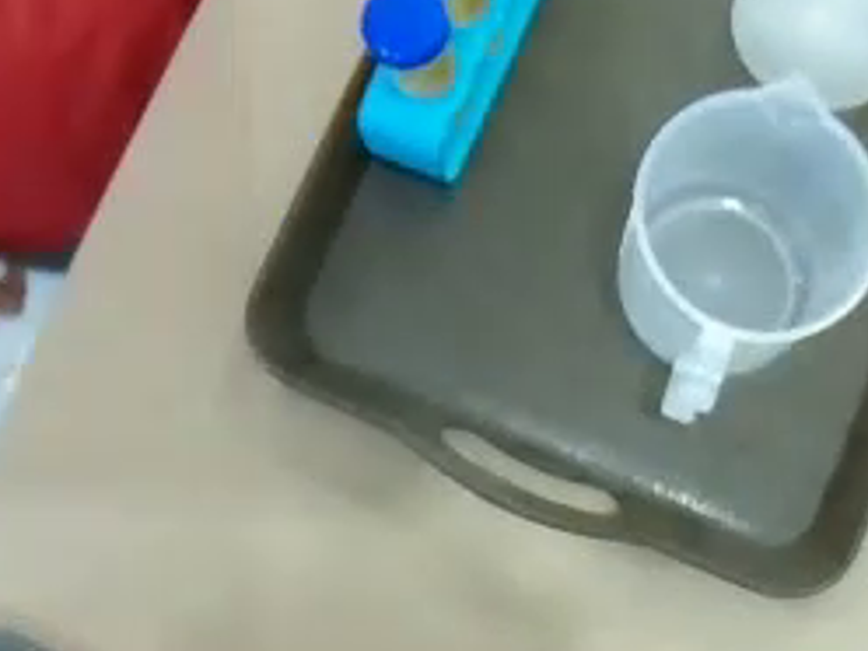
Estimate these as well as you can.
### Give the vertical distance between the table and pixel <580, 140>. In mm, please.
around 0 mm

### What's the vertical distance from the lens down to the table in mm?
around 569 mm

